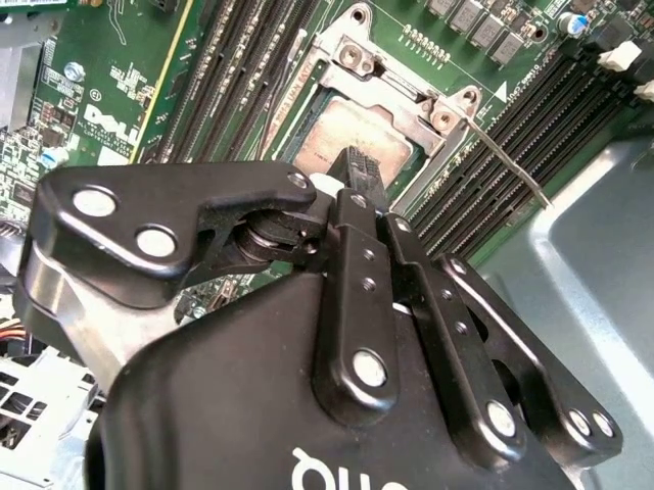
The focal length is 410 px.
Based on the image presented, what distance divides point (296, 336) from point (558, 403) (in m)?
0.063

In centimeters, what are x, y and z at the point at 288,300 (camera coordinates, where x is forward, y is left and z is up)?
(8.2, 0.7, -1.2)

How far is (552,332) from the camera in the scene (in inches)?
6.20

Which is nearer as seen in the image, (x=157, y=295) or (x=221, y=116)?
(x=157, y=295)

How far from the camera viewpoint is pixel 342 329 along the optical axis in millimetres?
72

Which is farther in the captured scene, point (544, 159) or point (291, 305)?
point (544, 159)

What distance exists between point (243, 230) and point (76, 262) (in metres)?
0.050

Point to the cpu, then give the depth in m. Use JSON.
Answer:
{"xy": [336, 127], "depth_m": 0.174}

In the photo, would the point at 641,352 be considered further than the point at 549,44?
No

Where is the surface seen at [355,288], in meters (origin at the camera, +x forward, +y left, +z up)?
(0.084, -0.006, -0.009)

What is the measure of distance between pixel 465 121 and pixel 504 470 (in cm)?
14.2

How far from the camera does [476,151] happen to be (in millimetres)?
181

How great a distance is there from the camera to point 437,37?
0.160 metres

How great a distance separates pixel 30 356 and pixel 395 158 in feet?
0.804

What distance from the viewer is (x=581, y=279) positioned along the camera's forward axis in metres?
0.163

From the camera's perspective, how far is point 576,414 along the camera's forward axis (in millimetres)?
90

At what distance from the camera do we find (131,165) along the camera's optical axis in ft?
0.275

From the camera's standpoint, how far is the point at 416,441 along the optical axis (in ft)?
0.225
